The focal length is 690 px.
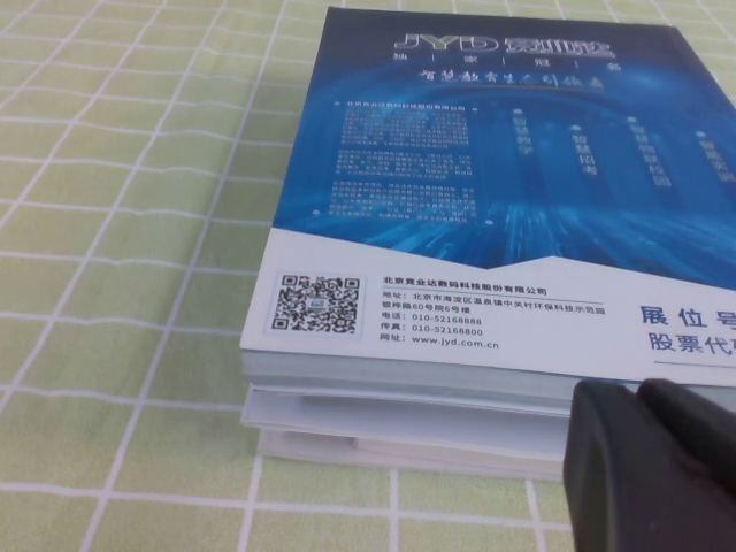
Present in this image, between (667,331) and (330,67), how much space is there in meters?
0.224

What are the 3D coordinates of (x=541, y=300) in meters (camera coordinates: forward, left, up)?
(0.236, -0.061, -0.005)

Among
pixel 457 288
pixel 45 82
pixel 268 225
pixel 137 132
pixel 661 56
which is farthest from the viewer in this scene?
pixel 45 82

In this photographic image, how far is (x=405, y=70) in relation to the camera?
1.205 feet

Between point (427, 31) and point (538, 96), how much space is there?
0.305 ft

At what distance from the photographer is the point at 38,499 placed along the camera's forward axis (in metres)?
0.235

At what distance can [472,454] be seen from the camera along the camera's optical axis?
24.9cm

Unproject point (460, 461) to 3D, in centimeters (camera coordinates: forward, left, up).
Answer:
(24.9, -3.6, -6.3)

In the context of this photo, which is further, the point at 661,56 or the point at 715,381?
the point at 661,56

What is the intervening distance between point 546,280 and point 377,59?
188 millimetres

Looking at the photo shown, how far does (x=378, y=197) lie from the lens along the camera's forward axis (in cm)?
27.9

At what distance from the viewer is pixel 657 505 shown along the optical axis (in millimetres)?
73

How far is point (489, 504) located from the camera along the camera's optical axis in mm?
243

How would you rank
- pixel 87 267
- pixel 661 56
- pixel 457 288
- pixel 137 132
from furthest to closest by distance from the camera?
1. pixel 137 132
2. pixel 661 56
3. pixel 87 267
4. pixel 457 288

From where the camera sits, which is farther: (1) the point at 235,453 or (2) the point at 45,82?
(2) the point at 45,82

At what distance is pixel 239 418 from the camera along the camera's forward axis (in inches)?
10.44

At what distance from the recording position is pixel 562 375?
21.4 cm

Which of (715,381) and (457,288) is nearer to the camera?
(715,381)

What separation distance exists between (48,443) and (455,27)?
31.2cm

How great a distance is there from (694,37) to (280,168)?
0.412 m

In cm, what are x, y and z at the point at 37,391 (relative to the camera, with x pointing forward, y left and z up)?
(26.9, 12.4, -4.1)

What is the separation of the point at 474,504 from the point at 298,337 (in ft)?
0.285

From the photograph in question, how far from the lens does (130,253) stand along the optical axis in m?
0.335
